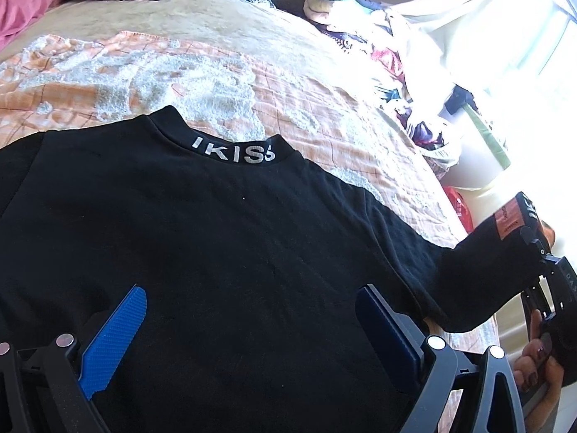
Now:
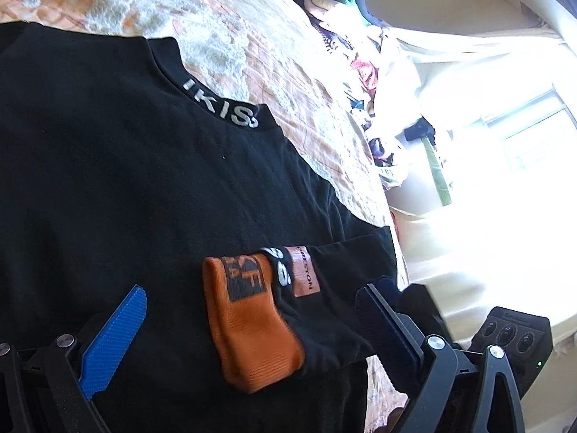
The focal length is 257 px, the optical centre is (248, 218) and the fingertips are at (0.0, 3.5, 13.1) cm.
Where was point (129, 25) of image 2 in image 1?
[135, 104]
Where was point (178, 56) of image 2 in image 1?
[181, 120]
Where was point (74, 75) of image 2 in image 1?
[93, 167]
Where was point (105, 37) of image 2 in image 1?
[111, 125]
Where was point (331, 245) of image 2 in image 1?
[375, 250]
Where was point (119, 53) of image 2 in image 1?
[127, 134]
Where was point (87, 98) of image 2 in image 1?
[107, 182]
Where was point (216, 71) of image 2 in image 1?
[226, 118]
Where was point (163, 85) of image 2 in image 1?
[173, 150]
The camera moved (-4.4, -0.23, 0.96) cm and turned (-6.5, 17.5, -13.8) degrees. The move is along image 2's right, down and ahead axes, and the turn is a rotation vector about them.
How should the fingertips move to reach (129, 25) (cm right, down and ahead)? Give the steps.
Same point in image 1: (135, 104)
Lens distortion: too large to triangulate
Depth ~ 18.3 cm
Right of the camera ~ -12.0 cm
Down from the camera ~ -19.3 cm
From the fingertips = (right, down, depth) - fingertips = (-12.0, -19.3, 18.3) - (0.0, 3.5, 13.1) = (-12.0, -22.8, 5.2) cm
Between the fingers? no
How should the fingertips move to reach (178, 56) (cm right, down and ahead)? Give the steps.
Same point in image 1: (181, 120)
Lens distortion: too large to triangulate
Depth ~ 19.3 cm
Right of the camera ~ -6.3 cm
Down from the camera ~ -14.6 cm
From the fingertips = (right, down, depth) - fingertips = (-6.3, -14.6, 19.3) - (0.0, 3.5, 13.1) = (-6.3, -18.1, 6.2) cm
Between the fingers? no
